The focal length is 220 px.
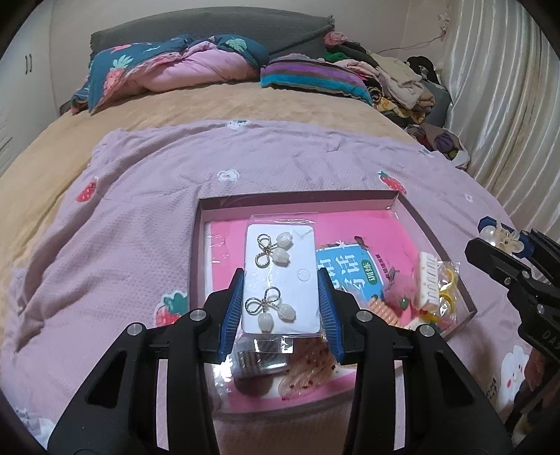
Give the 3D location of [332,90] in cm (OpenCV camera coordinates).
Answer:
(26.3, -68.7, 90.3)

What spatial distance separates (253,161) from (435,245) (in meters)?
0.32

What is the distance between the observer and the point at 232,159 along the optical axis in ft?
1.16

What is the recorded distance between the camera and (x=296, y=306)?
105mm

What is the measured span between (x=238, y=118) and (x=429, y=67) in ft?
6.60

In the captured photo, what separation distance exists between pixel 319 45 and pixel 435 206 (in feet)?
6.01

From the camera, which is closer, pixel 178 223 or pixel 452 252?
pixel 178 223

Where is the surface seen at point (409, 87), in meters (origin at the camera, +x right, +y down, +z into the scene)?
(0.999, -1.068, 1.178)

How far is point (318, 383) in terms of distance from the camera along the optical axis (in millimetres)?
138

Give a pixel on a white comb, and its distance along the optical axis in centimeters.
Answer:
(428, 280), 19.5 centimeters

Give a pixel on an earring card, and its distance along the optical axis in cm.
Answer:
[282,277], 11.2 cm

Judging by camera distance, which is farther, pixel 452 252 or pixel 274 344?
pixel 452 252

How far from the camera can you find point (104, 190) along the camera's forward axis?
0.866 ft

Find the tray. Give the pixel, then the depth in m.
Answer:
(374, 224), 0.298 m

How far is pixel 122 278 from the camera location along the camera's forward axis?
181 mm

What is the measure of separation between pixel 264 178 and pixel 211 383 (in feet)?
0.93

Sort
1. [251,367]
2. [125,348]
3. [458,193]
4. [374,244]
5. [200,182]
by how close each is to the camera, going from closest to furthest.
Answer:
[125,348]
[251,367]
[374,244]
[200,182]
[458,193]

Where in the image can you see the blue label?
[347, 270]

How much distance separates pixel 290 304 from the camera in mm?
105

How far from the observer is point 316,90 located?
90.7 centimetres

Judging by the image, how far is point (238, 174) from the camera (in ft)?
1.08
